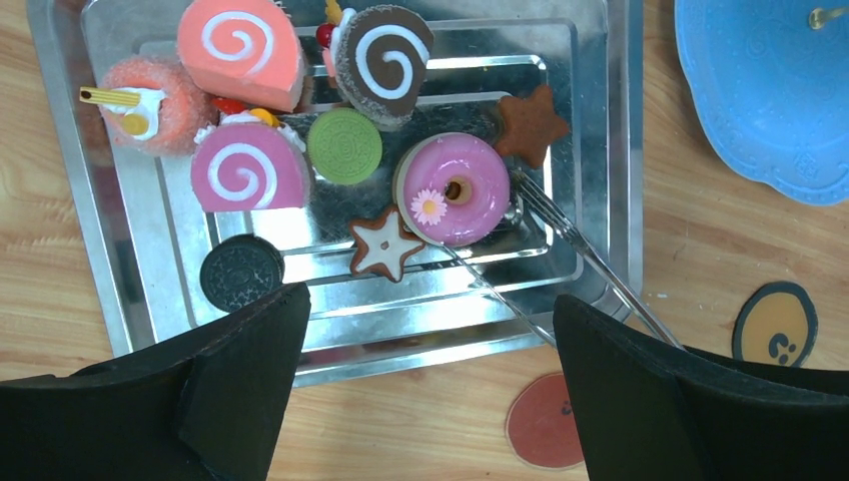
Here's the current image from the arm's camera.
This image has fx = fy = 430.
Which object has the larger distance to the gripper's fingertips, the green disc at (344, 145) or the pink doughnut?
the green disc

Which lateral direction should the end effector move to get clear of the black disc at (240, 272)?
right

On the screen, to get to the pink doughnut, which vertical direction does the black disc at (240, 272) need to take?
up

